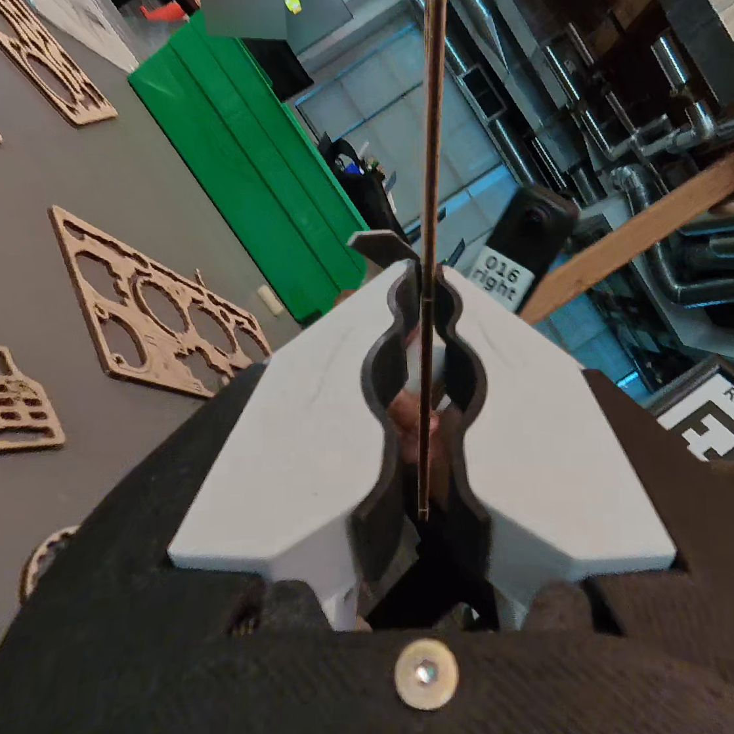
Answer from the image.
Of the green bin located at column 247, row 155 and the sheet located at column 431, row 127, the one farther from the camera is the green bin.
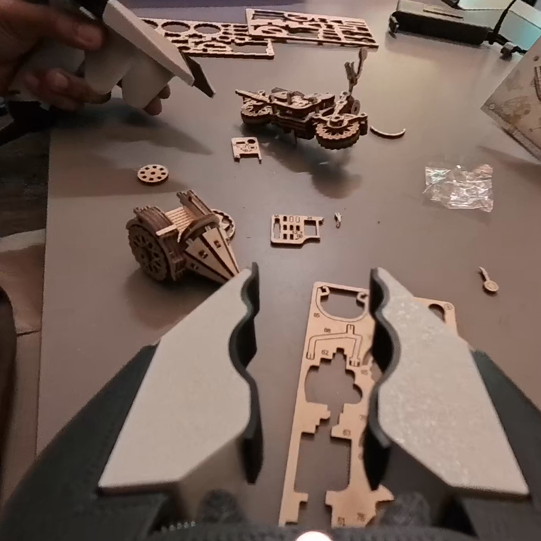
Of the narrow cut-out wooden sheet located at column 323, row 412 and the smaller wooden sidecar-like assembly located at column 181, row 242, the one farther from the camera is the smaller wooden sidecar-like assembly.
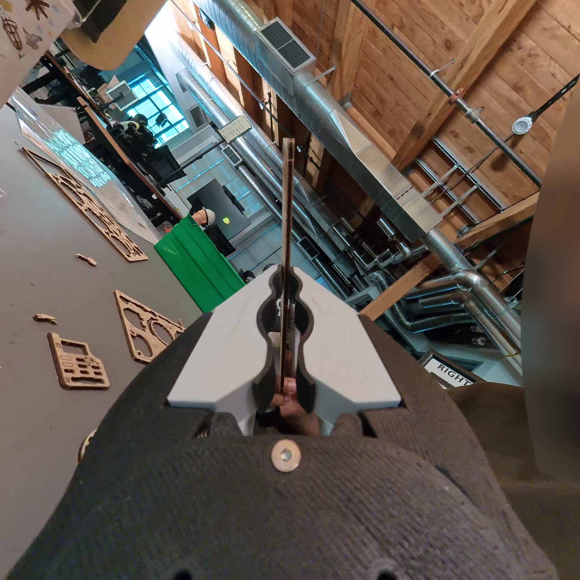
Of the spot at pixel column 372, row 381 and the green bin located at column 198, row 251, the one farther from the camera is the green bin located at column 198, row 251.
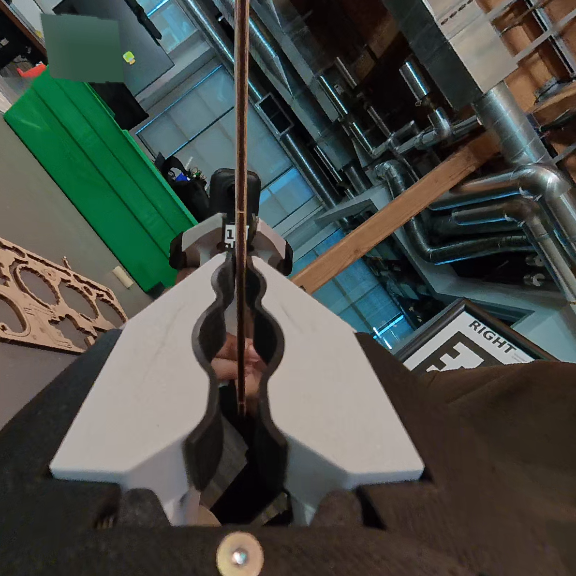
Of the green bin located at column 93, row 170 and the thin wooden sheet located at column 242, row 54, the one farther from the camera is the green bin.
